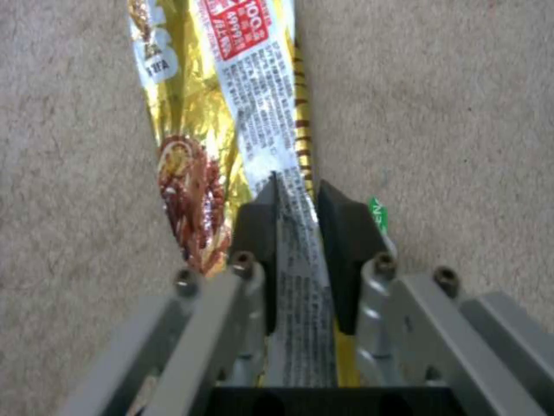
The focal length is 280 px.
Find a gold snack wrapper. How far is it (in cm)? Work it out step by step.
Pixel: (220, 65)
Edge pixels: (158, 167), (310, 144)
Span in pixels = √((310 − 158)² + (167 − 144)²) = 154 px
Real span ≈ 6.9 cm
Depth = focal length × real span / span in pixels = 280 × 6.9 / 154 = 12.5 cm
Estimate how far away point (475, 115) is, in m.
0.146
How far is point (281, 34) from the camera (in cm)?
13.0
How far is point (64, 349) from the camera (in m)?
0.128
